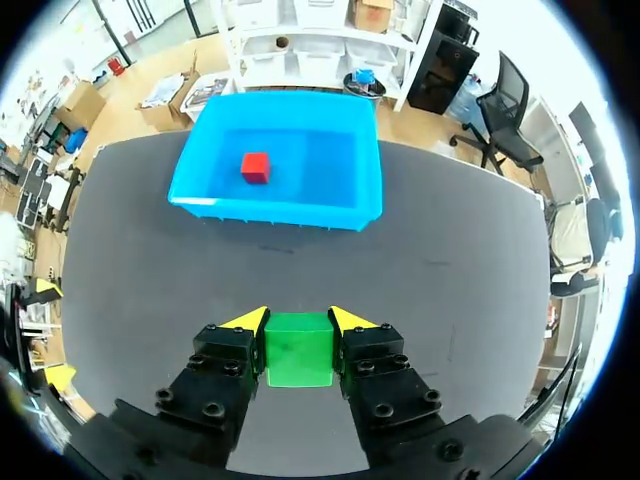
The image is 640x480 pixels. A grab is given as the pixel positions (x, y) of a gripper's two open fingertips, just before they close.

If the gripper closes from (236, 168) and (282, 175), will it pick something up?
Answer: Yes

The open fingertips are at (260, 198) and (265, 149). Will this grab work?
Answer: Yes

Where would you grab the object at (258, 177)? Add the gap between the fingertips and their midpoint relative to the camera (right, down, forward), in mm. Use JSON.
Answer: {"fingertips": [[239, 173], [278, 172]], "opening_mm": 53, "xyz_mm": [-65, -80, 266]}

